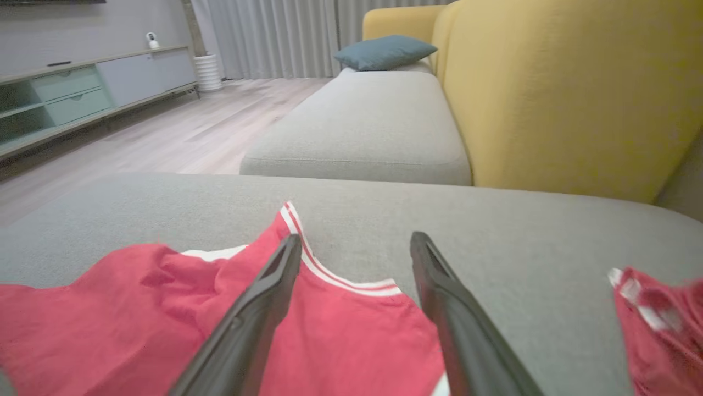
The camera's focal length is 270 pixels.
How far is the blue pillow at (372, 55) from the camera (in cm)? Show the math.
True size ≈ 54.1 cm
Opposite edges: (340, 62), (430, 45)
Apparent size = √((430 − 340)² + (62 − 45)²) = 92 px
Distance from the camera = focal length × true size ÷ apparent size = 270 × 54.1 ÷ 92 = 158.8 cm
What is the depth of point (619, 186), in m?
0.465
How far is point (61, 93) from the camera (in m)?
1.674
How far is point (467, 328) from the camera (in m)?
0.069
